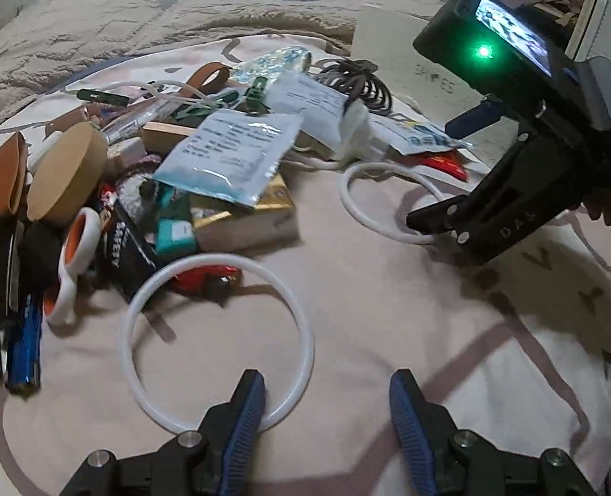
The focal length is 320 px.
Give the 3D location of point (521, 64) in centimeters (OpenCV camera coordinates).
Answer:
(7.3, -6.9, 8.0)

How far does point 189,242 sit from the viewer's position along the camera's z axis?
14.7 centimetres

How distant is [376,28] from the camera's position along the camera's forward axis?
1.140 feet

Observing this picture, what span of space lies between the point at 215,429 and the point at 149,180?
143 millimetres

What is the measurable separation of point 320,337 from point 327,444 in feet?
0.148

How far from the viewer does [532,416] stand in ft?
0.336

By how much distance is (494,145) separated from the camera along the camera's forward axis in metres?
0.257

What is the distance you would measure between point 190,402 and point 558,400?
17.0 cm

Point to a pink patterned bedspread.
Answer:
[379, 303]

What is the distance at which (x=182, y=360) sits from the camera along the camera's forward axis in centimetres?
11.8

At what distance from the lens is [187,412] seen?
103 mm

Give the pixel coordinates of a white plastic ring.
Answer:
(219, 341)

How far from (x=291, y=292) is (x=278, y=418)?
5.6 cm

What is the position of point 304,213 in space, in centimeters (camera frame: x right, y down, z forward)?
(-0.1, -2.0, 18.3)

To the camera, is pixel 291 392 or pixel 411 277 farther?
pixel 411 277

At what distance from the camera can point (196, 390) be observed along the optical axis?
0.110m

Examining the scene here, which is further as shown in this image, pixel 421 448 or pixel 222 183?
pixel 222 183

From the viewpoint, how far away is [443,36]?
0.086 m

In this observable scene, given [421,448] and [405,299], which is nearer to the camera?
[421,448]
